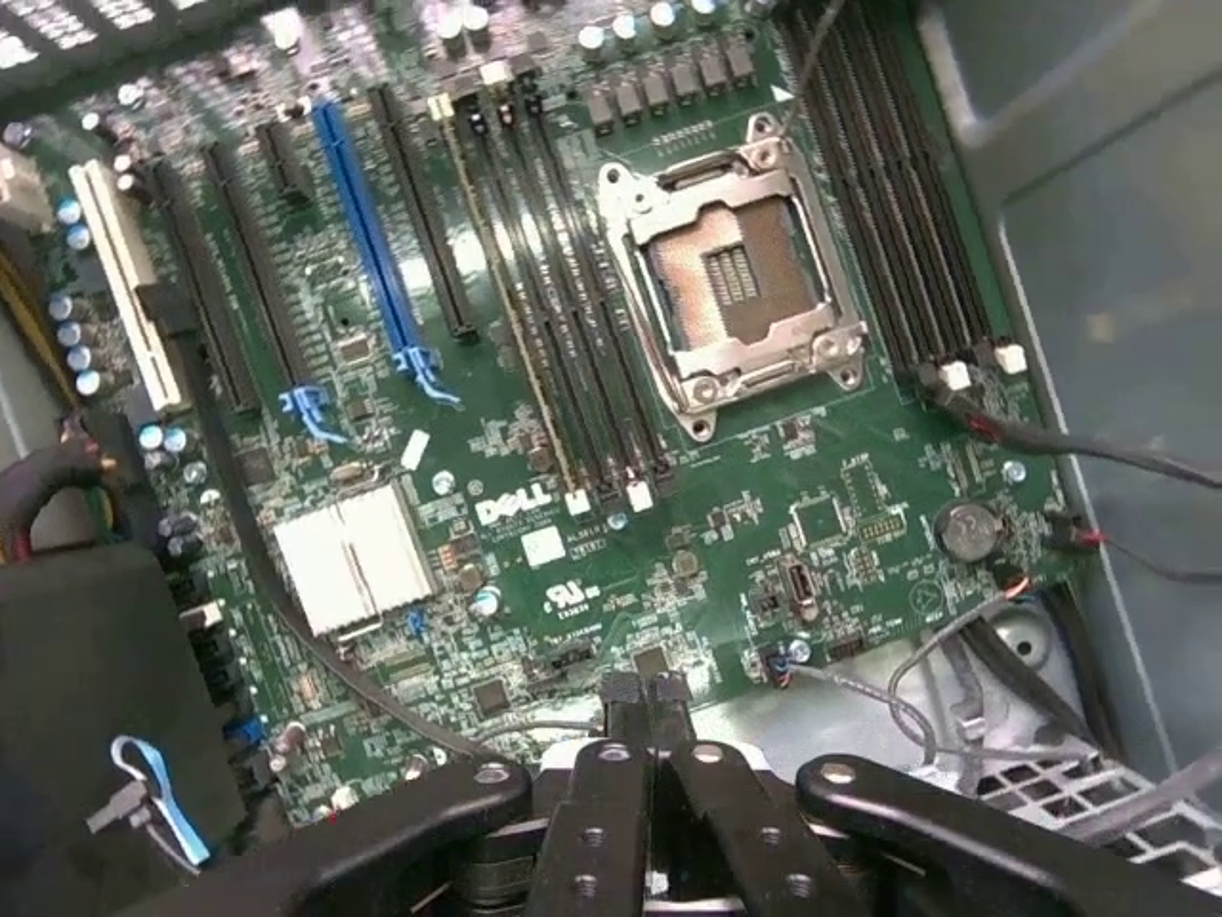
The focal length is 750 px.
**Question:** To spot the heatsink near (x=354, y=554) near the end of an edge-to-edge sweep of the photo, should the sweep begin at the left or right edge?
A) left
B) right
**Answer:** B)

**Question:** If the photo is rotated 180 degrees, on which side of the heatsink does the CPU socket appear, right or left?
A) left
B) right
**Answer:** A)

